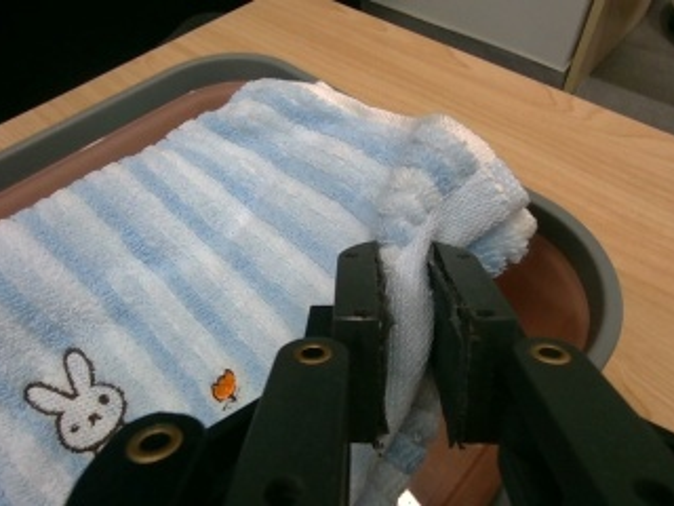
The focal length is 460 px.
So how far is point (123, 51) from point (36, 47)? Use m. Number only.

0.21

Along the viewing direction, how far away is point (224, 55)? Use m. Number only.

0.20

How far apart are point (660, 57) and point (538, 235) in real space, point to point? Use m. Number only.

1.59

